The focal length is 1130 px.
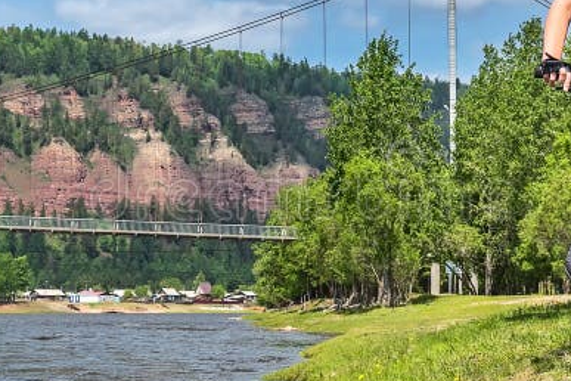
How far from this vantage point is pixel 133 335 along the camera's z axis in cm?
6243

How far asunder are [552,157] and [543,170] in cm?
226

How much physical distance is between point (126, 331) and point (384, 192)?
731 inches

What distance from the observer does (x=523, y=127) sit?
234 ft

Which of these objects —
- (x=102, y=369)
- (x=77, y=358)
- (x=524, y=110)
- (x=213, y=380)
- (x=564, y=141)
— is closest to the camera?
(x=213, y=380)

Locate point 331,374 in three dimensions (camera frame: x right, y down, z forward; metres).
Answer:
(0.88, 3.54, 21.87)

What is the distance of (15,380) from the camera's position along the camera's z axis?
28.1 meters

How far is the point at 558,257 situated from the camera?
5672 centimetres

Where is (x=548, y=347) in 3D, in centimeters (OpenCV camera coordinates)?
(288, 172, 1237)

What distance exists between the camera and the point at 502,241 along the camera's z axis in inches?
3010

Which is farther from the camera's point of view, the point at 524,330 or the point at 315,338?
the point at 315,338

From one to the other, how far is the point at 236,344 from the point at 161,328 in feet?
108

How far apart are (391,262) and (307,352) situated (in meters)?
36.1

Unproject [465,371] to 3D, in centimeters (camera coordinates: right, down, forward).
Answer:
(189, 190, 1188)

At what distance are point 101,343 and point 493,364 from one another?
41477 millimetres

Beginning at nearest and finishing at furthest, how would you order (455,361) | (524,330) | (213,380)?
1. (455,361)
2. (524,330)
3. (213,380)

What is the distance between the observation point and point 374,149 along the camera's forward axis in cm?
7454

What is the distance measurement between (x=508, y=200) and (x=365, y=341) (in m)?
43.1

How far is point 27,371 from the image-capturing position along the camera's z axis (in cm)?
3142

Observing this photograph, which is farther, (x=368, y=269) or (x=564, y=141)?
(x=368, y=269)

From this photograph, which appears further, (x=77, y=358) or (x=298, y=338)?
(x=298, y=338)

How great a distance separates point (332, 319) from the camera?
7154cm

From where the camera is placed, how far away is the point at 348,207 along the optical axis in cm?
7200
